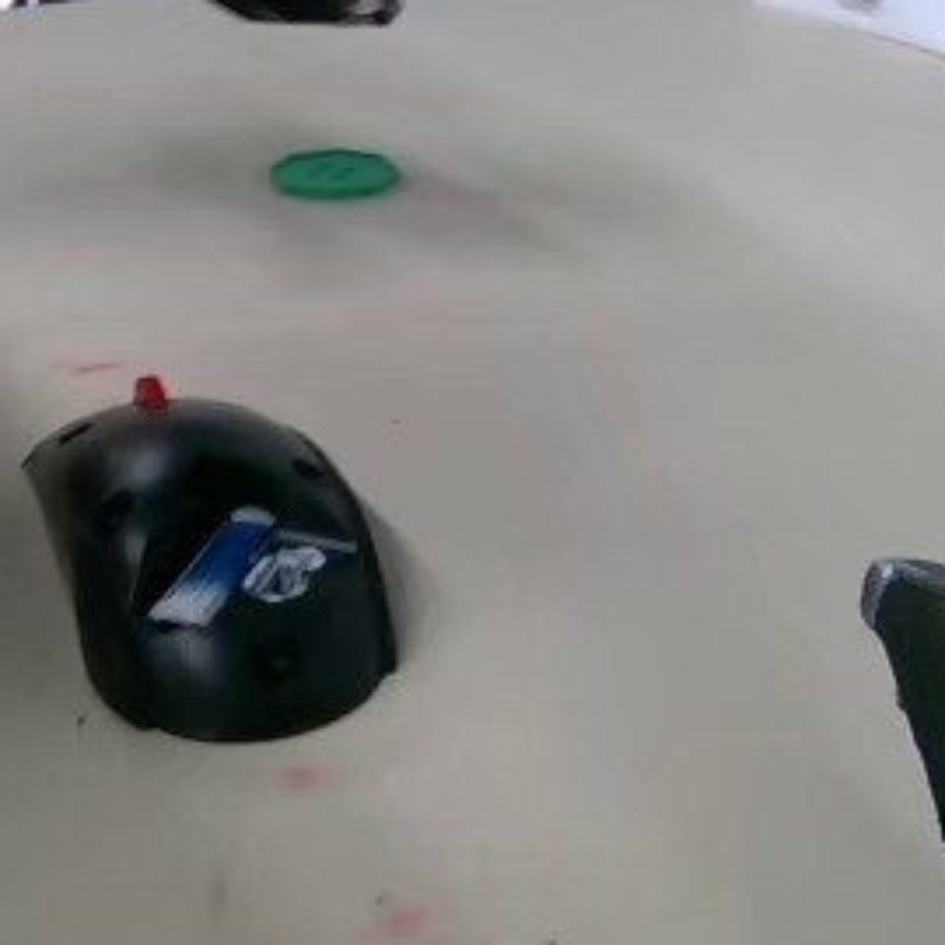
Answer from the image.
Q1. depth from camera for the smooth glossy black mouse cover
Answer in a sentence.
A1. In camera coordinates, the smooth glossy black mouse cover has a depth of 10.2 in.

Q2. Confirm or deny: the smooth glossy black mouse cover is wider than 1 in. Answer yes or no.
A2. Yes

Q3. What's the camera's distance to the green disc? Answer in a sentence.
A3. The distance between the lens and the green disc is 20.7 in.

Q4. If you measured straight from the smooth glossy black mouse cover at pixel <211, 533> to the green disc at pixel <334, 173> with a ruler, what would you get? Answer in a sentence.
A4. The green disc at pixel <334, 173> lies at a distance from the smooth glossy black mouse cover at pixel <211, 533> of about 11.8 in.

